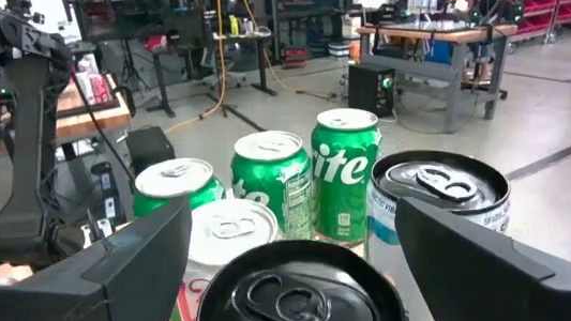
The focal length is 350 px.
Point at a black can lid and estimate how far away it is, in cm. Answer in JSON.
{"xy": [299, 297], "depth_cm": 9.7}
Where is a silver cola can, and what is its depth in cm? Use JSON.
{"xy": [447, 179], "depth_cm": 14.8}
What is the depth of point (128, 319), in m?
0.067
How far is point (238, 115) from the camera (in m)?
3.847
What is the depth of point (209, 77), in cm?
491.3
